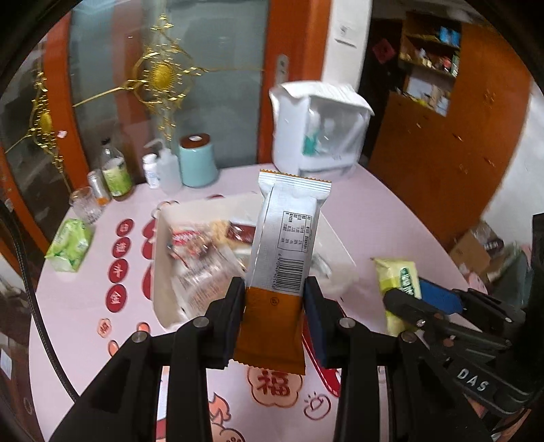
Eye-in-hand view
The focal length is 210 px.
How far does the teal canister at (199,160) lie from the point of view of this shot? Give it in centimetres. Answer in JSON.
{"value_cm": 50.7}

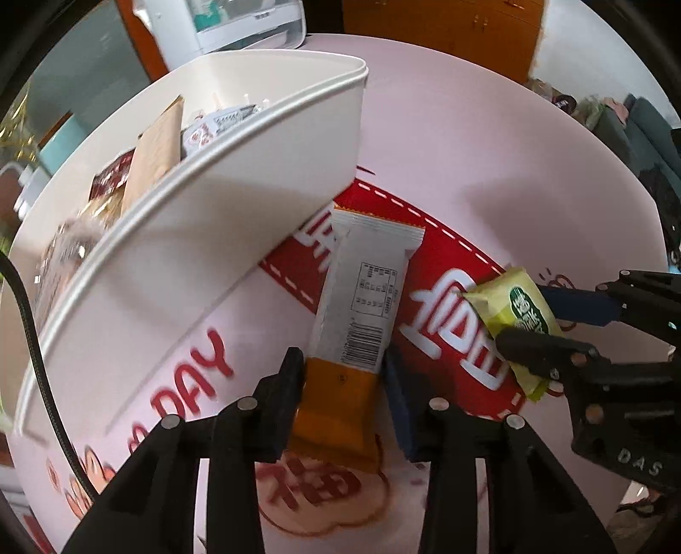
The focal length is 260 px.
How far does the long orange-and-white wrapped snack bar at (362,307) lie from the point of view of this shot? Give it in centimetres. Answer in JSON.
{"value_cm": 11.7}

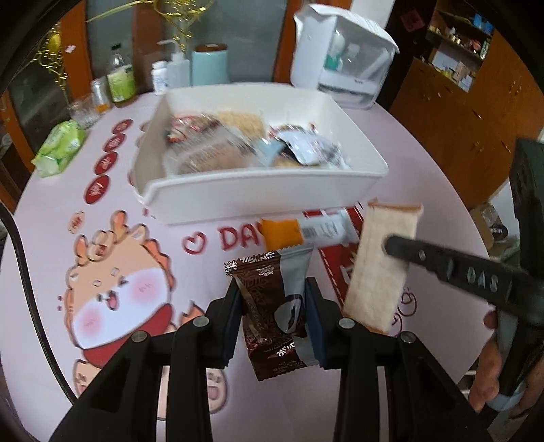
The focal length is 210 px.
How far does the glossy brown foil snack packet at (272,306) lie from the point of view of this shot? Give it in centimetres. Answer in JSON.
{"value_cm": 10.6}

